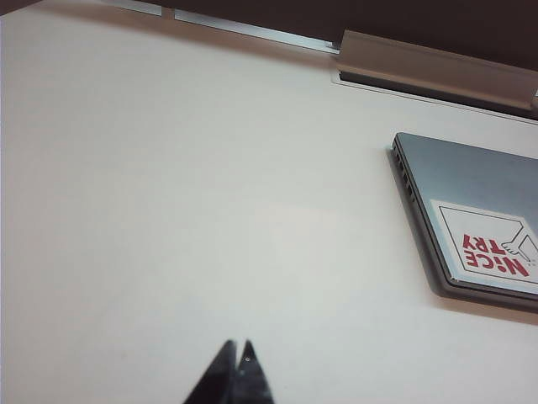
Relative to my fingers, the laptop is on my right.
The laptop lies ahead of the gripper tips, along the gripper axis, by 26.7 cm.
